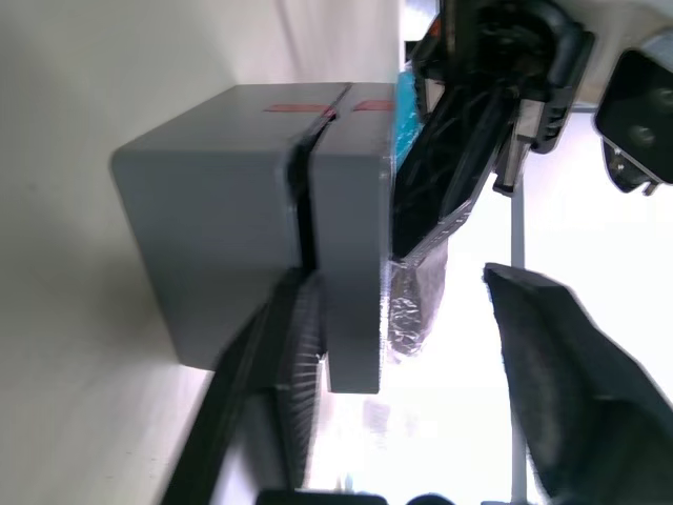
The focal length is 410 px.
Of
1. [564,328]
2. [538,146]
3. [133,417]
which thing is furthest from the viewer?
[538,146]

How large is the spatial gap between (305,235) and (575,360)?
0.057 meters

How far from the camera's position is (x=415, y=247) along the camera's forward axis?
11.8cm

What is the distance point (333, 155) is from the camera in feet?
0.260

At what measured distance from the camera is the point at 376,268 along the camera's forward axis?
3.57 inches

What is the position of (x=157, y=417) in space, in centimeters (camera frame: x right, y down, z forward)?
(-4.6, 4.3, 10.6)

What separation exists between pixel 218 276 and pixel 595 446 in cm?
7.6

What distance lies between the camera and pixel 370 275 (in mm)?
92

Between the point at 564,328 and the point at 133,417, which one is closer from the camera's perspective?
the point at 564,328

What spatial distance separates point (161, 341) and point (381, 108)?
84 mm

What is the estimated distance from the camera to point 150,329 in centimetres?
10.2

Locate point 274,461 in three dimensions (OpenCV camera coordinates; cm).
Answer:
(-1.0, 3.4, 6.5)

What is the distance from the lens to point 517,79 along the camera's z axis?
13.0cm

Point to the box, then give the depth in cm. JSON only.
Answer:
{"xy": [211, 233], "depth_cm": 8.8}

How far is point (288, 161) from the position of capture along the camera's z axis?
0.265ft

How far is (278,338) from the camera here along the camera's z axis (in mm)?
70

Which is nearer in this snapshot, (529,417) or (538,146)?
(529,417)

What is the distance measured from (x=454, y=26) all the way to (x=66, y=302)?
0.428 feet

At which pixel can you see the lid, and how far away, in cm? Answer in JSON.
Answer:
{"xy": [357, 233], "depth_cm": 8.7}
